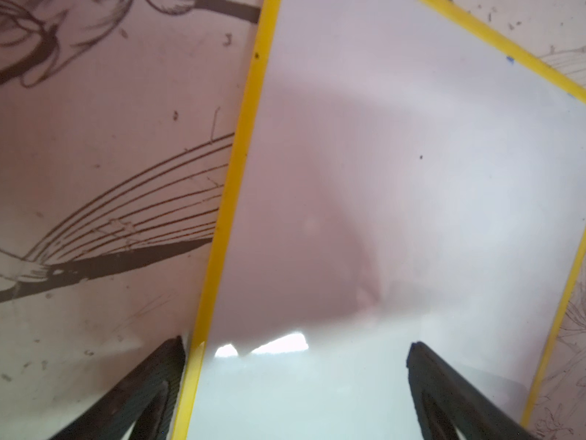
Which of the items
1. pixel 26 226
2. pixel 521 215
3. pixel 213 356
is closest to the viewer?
pixel 26 226

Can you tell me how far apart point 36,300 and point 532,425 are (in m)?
0.286

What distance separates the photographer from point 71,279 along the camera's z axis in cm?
8.4

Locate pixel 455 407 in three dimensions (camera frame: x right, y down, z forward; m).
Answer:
(0.045, 0.049, 0.068)

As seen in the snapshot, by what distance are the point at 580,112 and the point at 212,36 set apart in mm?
194

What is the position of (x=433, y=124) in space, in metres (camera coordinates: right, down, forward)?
(0.063, -0.040, 0.110)

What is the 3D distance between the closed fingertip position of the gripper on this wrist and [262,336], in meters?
0.017

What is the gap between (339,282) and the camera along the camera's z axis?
0.111m

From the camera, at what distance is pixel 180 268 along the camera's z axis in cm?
9.3

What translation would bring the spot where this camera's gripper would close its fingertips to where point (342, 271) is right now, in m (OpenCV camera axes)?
(0.021, -0.027, 0.014)

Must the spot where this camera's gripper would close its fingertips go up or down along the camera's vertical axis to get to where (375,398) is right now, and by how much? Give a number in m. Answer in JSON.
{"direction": "down", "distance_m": 0.037}

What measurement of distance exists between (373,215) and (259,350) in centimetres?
7.3

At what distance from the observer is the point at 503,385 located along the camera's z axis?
155 mm

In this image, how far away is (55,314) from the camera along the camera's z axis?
85mm

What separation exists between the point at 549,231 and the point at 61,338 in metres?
0.240

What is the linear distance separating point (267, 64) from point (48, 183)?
0.264ft

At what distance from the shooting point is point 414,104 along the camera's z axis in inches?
4.16

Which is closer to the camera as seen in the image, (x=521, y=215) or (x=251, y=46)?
(x=251, y=46)

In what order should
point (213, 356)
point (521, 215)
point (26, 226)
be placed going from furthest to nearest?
point (521, 215) → point (213, 356) → point (26, 226)

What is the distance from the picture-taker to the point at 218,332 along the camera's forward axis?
100 mm

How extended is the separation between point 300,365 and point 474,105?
13.9 cm

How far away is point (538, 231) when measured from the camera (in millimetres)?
140

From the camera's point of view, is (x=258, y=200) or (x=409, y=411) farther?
(x=409, y=411)

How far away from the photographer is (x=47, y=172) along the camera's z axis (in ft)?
0.256

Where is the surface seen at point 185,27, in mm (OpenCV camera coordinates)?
(-35, -59, 81)

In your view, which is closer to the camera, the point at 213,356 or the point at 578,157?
the point at 213,356

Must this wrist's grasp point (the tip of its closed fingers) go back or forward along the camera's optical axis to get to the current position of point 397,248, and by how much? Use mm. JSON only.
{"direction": "forward", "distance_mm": 20}
